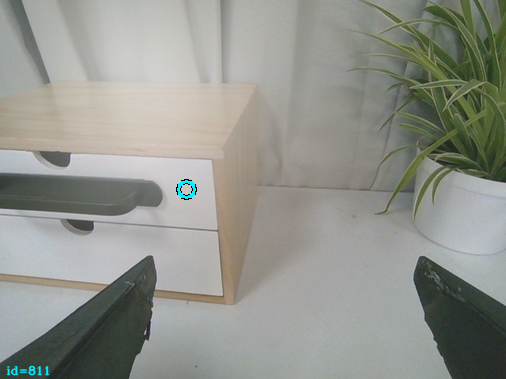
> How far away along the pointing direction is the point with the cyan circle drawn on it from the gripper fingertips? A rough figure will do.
19 centimeters
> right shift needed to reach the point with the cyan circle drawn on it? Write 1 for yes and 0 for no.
0
